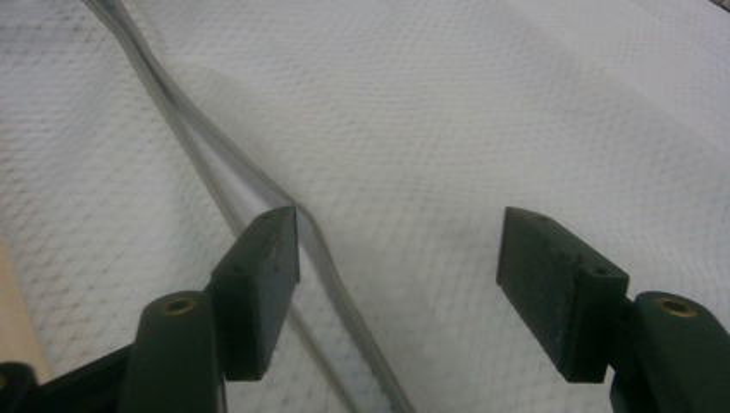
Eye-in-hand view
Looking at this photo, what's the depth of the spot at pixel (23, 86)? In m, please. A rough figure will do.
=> 0.18
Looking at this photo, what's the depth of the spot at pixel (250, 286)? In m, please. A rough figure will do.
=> 0.07
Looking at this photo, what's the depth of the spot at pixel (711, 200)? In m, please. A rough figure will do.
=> 0.20
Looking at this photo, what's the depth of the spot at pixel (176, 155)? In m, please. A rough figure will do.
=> 0.17
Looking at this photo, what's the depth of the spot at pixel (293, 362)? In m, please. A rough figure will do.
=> 0.13
